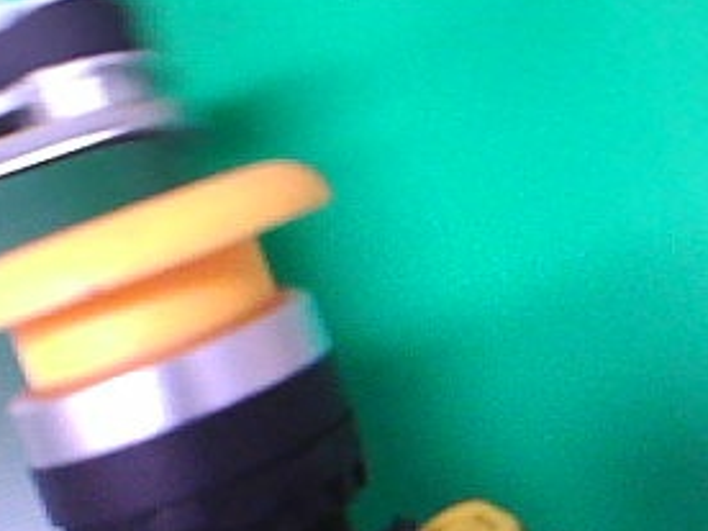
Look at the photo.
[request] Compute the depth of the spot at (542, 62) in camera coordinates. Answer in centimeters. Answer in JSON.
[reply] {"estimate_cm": 27.1}
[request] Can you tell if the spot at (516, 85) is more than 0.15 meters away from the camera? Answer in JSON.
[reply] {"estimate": true}
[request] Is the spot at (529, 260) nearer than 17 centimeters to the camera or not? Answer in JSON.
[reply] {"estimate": false}
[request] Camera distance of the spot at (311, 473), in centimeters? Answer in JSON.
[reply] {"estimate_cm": 9.9}
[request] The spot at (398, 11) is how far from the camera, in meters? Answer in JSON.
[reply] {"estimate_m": 0.274}
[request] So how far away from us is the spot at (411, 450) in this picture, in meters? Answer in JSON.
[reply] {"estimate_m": 0.252}
